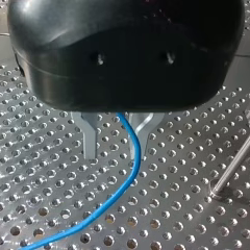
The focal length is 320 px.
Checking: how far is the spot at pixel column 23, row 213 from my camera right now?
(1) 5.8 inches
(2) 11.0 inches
(2)
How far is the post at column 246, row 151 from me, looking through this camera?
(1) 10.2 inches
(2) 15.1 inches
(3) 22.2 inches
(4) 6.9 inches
(1)
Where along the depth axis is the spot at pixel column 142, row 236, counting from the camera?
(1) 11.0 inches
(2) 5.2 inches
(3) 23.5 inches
(1)
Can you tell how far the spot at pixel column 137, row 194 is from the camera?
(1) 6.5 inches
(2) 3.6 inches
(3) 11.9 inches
(3)
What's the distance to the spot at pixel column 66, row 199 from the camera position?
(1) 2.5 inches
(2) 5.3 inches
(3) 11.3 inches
(3)
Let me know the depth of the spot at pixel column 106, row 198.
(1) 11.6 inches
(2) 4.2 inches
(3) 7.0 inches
(1)
